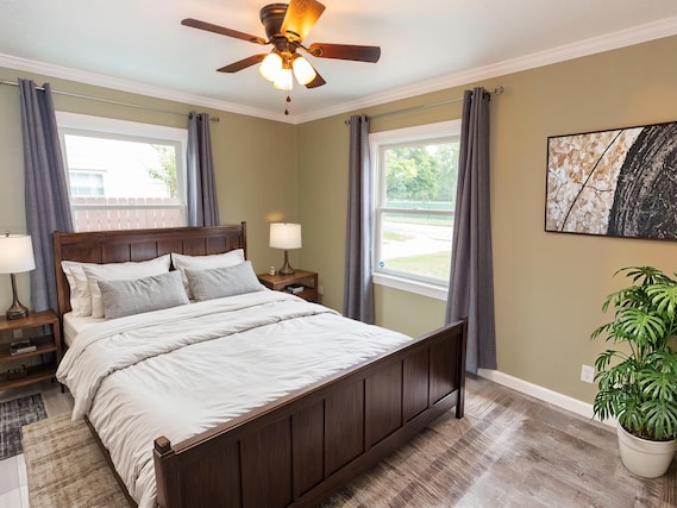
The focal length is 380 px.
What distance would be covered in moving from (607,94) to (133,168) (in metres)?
3.92

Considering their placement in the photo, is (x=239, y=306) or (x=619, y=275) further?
(x=239, y=306)

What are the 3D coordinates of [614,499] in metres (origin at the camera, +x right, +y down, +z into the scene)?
(1.45, 1.29, 1.92)

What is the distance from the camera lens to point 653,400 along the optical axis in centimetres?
192

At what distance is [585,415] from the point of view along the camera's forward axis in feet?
8.72

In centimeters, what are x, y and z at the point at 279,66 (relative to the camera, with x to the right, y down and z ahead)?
(-31, -99, 200)

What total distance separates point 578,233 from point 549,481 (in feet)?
5.21

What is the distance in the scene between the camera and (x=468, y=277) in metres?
3.16

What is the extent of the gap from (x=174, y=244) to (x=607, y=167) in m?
3.61

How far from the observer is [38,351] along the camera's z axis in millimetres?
2840

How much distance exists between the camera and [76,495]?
200 cm

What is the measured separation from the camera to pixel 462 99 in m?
3.11

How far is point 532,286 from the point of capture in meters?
2.87

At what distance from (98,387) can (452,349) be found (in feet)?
6.97

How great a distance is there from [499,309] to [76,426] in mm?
3212

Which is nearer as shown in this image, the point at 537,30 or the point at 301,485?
the point at 301,485

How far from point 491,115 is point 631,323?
1.81 meters

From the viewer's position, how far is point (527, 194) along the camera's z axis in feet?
9.30

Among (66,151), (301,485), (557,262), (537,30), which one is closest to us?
(301,485)

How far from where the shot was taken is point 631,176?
2.31m

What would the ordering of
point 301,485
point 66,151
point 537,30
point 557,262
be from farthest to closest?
1. point 66,151
2. point 557,262
3. point 537,30
4. point 301,485

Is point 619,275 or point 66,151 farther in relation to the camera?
point 66,151

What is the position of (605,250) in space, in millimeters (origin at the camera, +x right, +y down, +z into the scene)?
(1807, -24, 2485)
